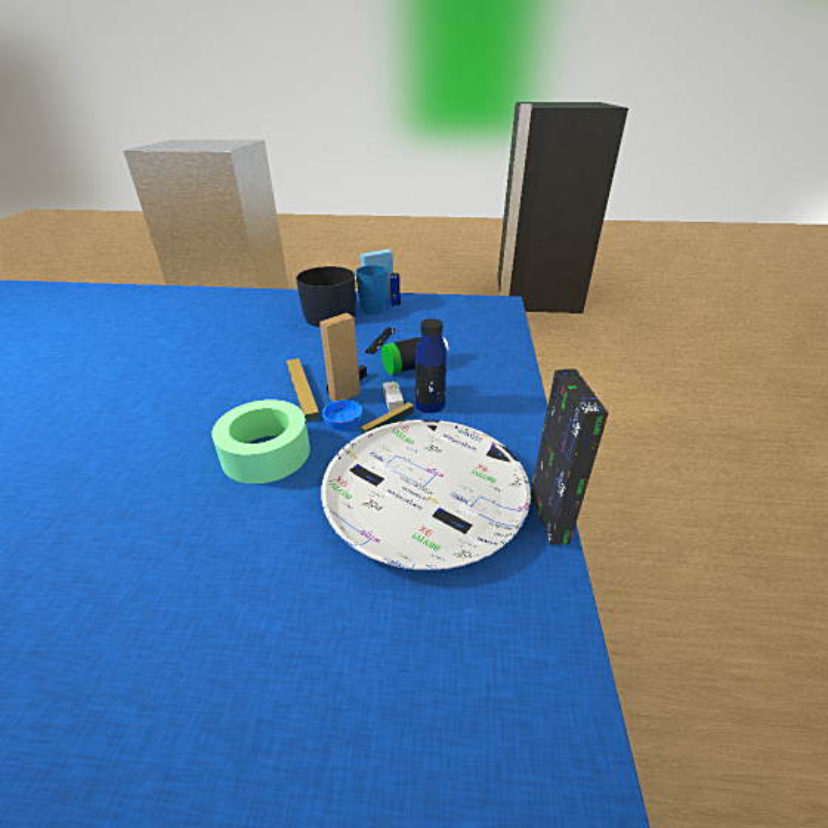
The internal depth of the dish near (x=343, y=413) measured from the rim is 1.2cm.
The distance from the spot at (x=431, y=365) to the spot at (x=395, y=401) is 8.3cm.
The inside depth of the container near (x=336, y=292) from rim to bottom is 8.6cm.
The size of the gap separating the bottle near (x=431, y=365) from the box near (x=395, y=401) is 2.0cm.
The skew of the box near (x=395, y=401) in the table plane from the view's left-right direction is 78°.
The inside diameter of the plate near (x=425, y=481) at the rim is 23.6cm.
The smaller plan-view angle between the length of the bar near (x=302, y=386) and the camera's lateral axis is 69°.
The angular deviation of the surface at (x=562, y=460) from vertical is 0°.
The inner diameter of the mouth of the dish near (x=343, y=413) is 5.3cm.
